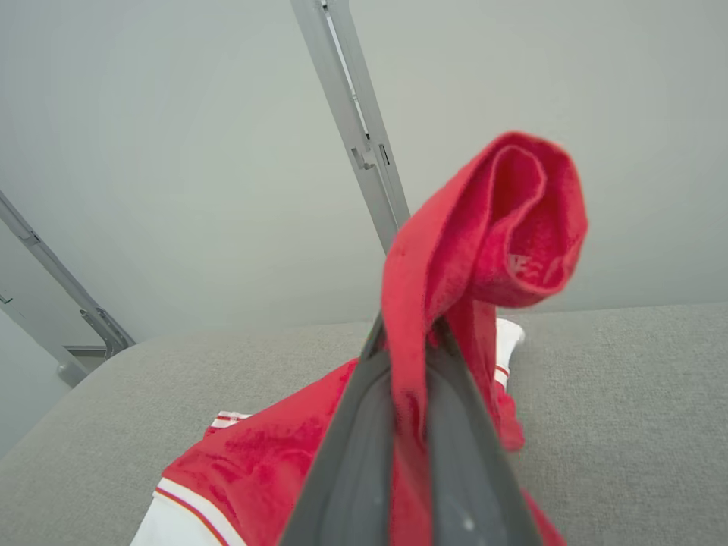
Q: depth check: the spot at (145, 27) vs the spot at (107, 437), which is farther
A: I'd go with the spot at (145, 27).
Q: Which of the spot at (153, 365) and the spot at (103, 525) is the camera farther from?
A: It's the spot at (153, 365).
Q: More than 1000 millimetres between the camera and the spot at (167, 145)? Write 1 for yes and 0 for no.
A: 0
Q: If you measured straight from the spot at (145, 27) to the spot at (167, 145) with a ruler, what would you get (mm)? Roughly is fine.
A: approx 198 millimetres
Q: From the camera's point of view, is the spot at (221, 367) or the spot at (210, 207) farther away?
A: The spot at (210, 207) is the more distant one.
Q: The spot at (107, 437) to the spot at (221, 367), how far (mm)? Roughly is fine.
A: Around 138 millimetres.
